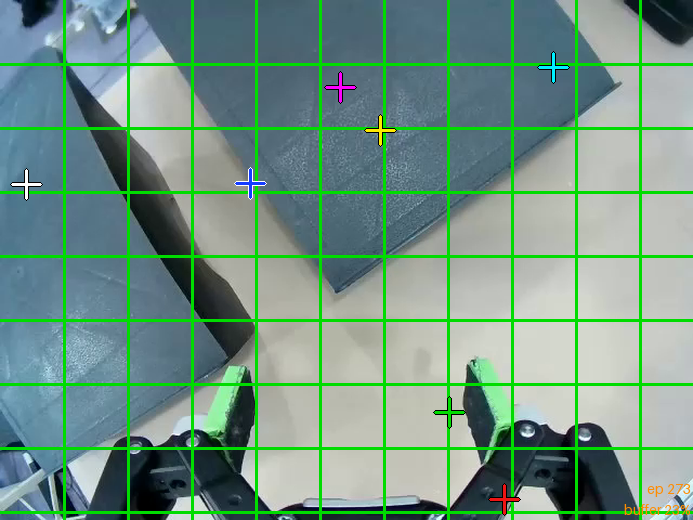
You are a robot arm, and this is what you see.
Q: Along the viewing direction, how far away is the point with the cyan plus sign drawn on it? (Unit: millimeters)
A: 183
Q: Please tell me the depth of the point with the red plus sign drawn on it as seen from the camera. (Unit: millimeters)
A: 71
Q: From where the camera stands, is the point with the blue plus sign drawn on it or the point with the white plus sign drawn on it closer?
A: point with the white plus sign drawn on it
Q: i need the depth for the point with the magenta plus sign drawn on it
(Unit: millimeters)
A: 185
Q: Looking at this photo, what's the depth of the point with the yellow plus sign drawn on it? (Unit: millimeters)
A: 188
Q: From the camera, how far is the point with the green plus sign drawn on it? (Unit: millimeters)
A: 234
